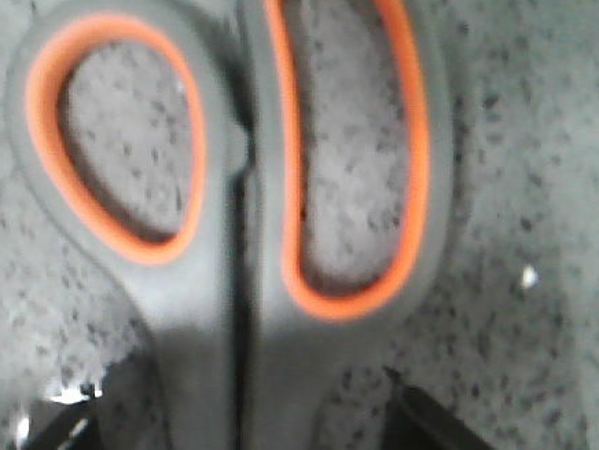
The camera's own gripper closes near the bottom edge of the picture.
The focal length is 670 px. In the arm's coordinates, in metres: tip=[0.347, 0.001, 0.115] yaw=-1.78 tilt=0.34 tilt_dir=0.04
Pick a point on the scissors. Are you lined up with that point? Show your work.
Scissors: at (232, 361)
Spot straight below the gripper: (257, 446)
Gap right in the picture ≈ -0.004 m
Gap up in the picture ≈ 0.014 m
Picture right, in the arm's axes = (cos(yaw), sin(yaw)) = (cos(-1.78), sin(-1.78)) = (-0.208, -0.978)
Picture up, in the arm's axes = (-sin(yaw), cos(yaw)) = (0.978, -0.208)
Move = gap right × picture right + gap up × picture up = -0.004 × (-0.208, -0.978) + 0.014 × (0.978, -0.208) = (0.015, 0.001) m
Goal = tip + move = (0.347, 0.001) + (0.015, 0.001) = (0.362, 0.002) m
Length of the move = √(0.015² + 0.001²) = 0.015 m
Lined up (within 0.02 m)? 0.015 < 0.02, so yes
